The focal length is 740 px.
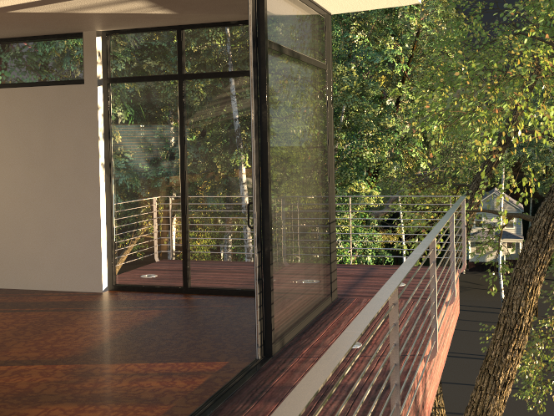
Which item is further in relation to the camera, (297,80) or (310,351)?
(297,80)

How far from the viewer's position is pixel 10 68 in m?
7.28

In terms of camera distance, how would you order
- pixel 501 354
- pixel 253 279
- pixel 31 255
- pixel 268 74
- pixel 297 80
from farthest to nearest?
pixel 501 354
pixel 31 255
pixel 253 279
pixel 297 80
pixel 268 74

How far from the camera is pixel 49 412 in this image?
12.8 ft

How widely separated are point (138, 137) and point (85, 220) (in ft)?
3.08

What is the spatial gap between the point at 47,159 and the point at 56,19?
2019mm

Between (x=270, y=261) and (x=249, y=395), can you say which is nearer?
(x=249, y=395)

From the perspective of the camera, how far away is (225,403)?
3956 mm

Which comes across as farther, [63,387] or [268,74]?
[268,74]

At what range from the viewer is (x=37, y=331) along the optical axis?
564cm

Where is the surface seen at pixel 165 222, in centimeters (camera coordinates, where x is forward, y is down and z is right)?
(694, 13, -104)

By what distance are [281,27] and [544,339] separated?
31.1 feet

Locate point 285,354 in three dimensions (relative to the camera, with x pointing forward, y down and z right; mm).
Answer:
(4823, 937, 56)

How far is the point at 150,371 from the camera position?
4.57 meters

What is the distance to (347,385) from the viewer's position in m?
4.19

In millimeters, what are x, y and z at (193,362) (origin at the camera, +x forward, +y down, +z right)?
(4721, 967, -527)

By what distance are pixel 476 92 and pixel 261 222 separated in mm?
3235

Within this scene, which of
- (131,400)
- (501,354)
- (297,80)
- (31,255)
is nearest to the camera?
(131,400)

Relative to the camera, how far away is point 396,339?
3109mm

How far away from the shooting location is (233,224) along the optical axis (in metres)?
6.73

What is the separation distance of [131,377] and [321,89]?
9.23ft

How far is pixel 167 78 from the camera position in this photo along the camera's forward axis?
6800 mm

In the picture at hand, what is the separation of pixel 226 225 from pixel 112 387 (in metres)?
2.66
